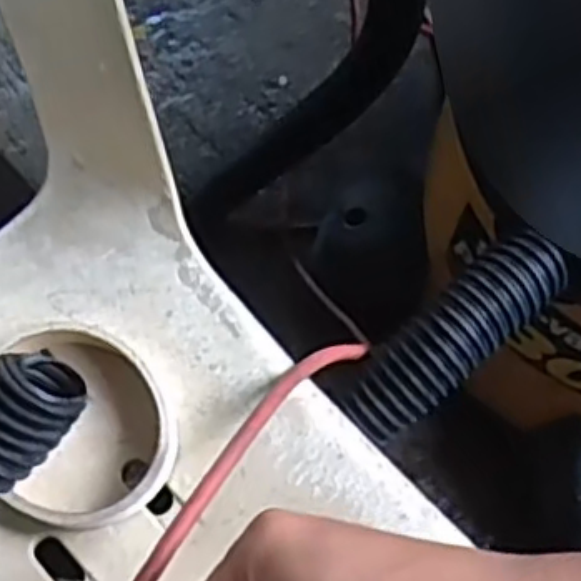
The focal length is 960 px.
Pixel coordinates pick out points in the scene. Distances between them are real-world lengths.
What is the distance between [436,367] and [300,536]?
19.8cm

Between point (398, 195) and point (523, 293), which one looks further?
point (398, 195)

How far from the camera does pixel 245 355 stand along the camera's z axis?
437mm

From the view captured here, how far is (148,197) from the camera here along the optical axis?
44.6cm

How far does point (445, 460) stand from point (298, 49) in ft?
1.41

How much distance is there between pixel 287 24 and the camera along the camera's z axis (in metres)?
0.97

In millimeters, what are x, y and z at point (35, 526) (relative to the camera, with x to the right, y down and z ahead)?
(-112, 104, 417)

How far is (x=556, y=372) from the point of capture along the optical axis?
648 mm

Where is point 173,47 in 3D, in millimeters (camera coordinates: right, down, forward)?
(-113, -234, 950)

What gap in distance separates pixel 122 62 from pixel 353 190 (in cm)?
39.2

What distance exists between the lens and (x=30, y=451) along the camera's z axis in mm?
379

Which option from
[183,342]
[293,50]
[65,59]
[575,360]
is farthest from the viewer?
[293,50]

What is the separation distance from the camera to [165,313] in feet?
1.47

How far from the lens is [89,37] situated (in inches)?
15.34

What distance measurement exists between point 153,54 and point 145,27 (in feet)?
0.09

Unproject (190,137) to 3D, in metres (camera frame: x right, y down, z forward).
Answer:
(-0.092, -0.140, 0.900)

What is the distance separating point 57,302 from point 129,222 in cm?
5.1

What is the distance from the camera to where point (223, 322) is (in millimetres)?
443

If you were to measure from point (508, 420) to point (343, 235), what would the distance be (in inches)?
7.47

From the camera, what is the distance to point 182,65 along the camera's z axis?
0.94 m

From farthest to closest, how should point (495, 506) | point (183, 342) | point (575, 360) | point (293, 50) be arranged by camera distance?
1. point (293, 50)
2. point (495, 506)
3. point (575, 360)
4. point (183, 342)

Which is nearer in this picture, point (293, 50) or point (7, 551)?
point (7, 551)

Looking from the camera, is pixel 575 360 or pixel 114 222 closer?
pixel 114 222
